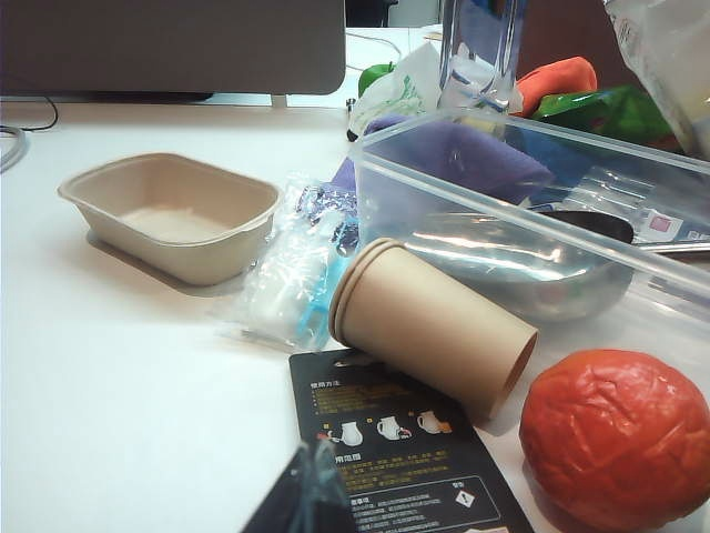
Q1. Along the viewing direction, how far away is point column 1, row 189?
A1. 0.519 m.

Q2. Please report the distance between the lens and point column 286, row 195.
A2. 0.409 m.

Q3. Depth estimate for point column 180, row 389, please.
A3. 0.292 m.

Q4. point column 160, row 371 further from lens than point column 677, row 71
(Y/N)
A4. N.

